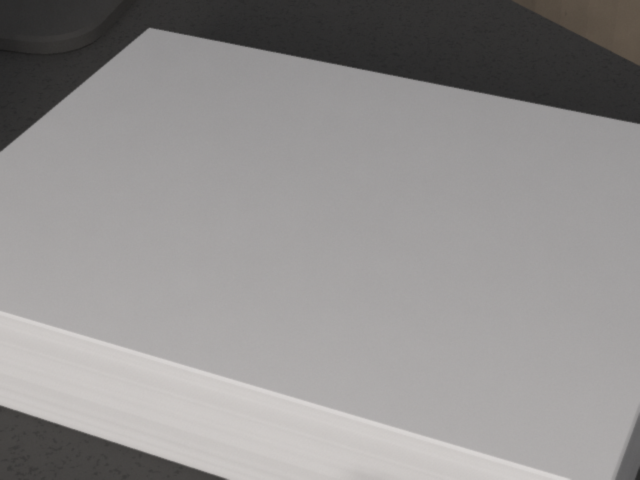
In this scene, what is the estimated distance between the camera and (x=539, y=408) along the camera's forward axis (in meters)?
0.357

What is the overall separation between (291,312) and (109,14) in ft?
0.940

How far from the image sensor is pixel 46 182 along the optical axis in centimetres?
45.3

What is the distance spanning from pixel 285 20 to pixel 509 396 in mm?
324

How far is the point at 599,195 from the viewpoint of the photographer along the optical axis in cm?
43.9

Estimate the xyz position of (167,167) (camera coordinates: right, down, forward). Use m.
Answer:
(-0.053, -0.025, 0.459)

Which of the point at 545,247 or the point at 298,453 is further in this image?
the point at 545,247

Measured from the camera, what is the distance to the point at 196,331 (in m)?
0.386

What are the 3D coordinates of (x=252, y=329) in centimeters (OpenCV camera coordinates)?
(-2.0, 2.6, 38.6)

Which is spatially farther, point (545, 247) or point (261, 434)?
point (545, 247)

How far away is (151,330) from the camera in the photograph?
387 millimetres

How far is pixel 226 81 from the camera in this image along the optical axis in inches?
19.98

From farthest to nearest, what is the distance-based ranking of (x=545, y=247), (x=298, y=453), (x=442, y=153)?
(x=442, y=153), (x=545, y=247), (x=298, y=453)

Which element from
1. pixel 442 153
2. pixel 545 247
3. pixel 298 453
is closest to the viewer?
pixel 298 453

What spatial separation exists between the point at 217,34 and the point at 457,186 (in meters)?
0.222

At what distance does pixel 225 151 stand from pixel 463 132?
8.5 cm

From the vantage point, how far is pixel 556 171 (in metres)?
0.451

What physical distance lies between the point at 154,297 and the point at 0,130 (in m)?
0.194

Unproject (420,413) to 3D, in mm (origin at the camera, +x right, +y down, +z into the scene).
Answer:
(27, 47, 356)

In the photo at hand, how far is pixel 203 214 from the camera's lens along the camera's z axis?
43.5 centimetres

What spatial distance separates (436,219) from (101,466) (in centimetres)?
13.2

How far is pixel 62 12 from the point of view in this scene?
0.629 meters
